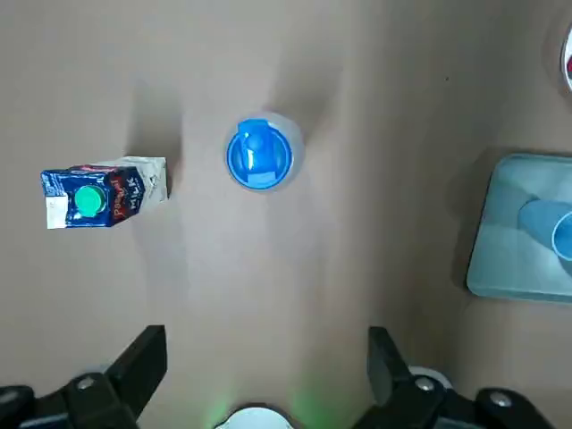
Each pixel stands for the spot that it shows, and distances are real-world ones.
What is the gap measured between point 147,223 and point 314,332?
36.7cm

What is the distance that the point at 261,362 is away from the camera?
68.2cm

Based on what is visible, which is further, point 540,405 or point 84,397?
point 540,405

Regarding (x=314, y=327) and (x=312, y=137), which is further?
(x=314, y=327)

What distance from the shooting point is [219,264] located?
2.064ft

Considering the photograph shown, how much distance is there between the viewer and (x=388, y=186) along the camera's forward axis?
0.581 metres

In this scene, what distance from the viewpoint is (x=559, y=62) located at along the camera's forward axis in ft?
1.713

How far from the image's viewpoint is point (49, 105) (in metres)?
0.563

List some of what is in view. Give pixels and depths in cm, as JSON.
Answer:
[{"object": "milk", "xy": [102, 193], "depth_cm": 40.8}, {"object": "cup", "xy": [556, 228], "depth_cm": 47.9}]

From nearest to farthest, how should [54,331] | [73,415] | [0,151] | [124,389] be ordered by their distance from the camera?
1. [73,415]
2. [124,389]
3. [0,151]
4. [54,331]

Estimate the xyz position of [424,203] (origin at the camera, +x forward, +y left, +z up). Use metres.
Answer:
(0.587, -0.232, 0.027)

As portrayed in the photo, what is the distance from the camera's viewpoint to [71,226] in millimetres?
408

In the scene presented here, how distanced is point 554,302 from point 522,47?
0.445 meters

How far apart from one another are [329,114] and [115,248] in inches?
17.47

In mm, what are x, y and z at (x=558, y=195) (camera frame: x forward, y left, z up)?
(567, -446, 40)

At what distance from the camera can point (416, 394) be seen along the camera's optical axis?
0.092 metres

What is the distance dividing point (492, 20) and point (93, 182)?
598 millimetres

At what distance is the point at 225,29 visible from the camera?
524 millimetres
